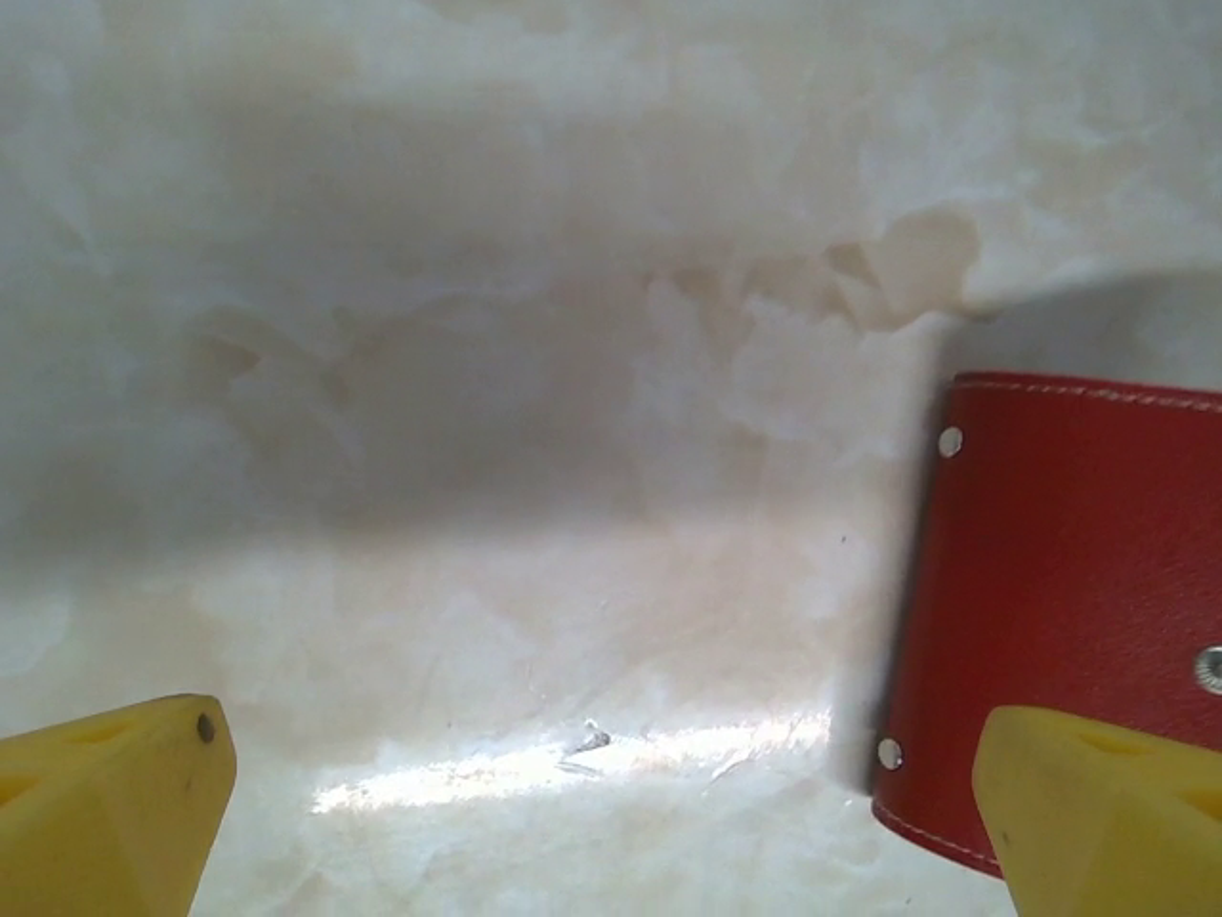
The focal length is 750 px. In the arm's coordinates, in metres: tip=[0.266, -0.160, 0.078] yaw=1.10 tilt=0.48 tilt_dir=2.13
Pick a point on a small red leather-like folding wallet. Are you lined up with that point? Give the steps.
Small red leather-like folding wallet: pixel (1066, 587)
Where the gripper would land: (523, 611)
Gap right in the image ≈ 0.107 m
Gap up in the image ≈ 0.006 m
Image right, in the arm's axes = (cos(yaw), sin(yaw)) = (cos(1.10), sin(1.10)) = (0.454, 0.891)
Image up, in the arm's axes = (-sin(yaw), cos(yaw)) = (-0.891, 0.454)
Move = gap right × image right + gap up × image up = 0.107 × (0.454, 0.891) + 0.006 × (-0.891, 0.454) = (0.043, 0.098) m
New position = tip + move = (0.266, -0.160) + (0.043, 0.098) = (0.309, -0.062) m
Length of the move = √(0.043² + 0.098²) = 0.107 m
Lined up (within 0.02 m)? 0.107 ≥ 0.02, so no
